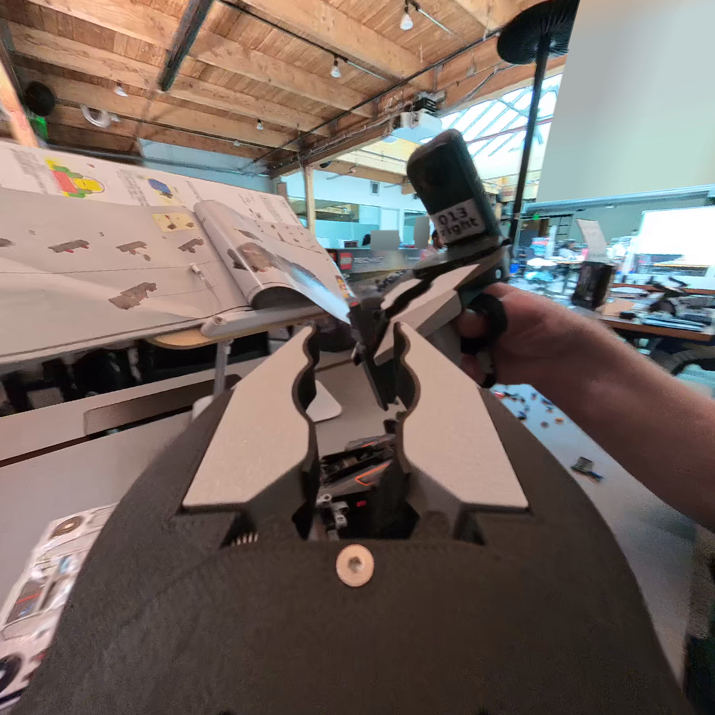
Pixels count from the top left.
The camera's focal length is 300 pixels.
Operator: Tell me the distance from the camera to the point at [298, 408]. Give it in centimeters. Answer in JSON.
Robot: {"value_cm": 8.7}
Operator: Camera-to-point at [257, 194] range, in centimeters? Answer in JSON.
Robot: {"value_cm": 58.9}
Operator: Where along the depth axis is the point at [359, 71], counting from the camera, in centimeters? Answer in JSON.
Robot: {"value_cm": 428.4}
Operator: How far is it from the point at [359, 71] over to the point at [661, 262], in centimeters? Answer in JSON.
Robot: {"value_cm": 501.6}
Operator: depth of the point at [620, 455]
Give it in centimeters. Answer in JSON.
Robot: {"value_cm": 25.0}
